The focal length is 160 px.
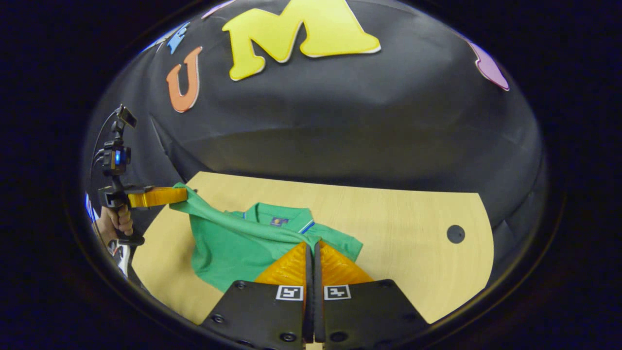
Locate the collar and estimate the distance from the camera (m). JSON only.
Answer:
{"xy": [277, 214], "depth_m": 0.363}

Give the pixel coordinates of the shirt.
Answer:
(228,248)

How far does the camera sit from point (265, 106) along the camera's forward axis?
0.313 m

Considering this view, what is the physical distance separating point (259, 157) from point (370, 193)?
32.9cm

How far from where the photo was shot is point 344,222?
318 millimetres

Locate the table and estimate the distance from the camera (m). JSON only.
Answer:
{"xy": [412, 233], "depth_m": 0.255}

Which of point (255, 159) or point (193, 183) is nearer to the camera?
point (255, 159)

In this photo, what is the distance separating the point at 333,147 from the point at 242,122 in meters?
0.250

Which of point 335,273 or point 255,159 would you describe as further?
point 255,159

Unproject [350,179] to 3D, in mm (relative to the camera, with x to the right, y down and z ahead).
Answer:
(103, -2, 411)

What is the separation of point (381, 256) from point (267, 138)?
398mm

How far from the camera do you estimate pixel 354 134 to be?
30.7 centimetres

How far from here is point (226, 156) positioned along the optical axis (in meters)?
0.486

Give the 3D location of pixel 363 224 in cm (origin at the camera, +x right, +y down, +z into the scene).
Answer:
(10.9, 10.6, 30.4)

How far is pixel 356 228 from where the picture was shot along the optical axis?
0.983 ft

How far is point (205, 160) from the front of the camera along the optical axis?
548 millimetres

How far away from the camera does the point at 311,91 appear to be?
26.3 centimetres

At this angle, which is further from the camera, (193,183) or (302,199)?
(193,183)

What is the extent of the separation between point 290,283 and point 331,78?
331mm

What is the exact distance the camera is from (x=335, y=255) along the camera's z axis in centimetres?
11.1
